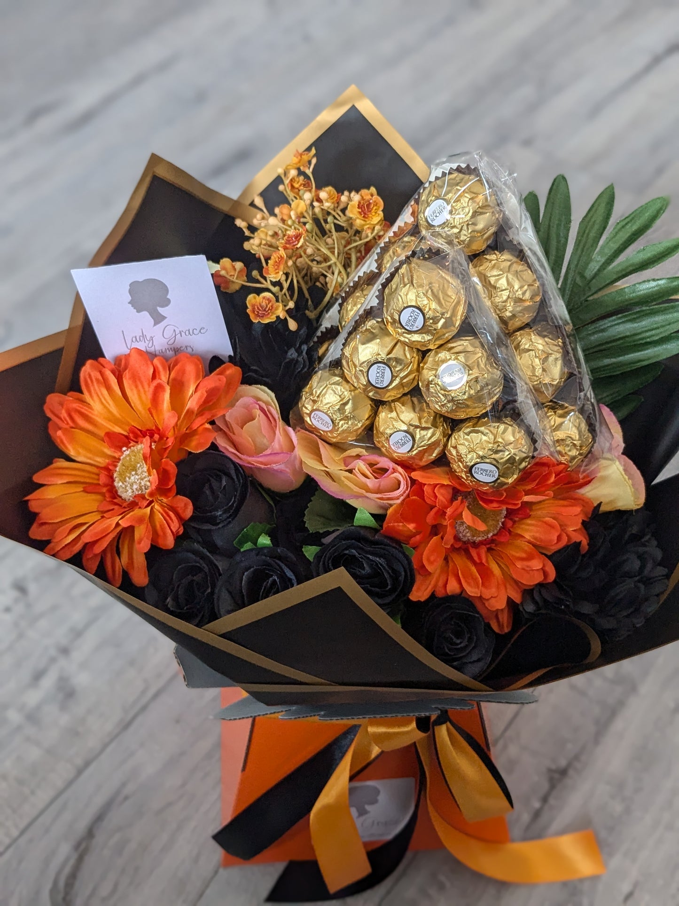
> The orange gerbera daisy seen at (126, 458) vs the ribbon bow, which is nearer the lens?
The orange gerbera daisy, I think.
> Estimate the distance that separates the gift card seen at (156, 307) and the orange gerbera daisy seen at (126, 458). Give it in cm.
Approximately 6.4 centimeters.
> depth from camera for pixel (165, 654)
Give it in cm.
About 58.5 centimeters.
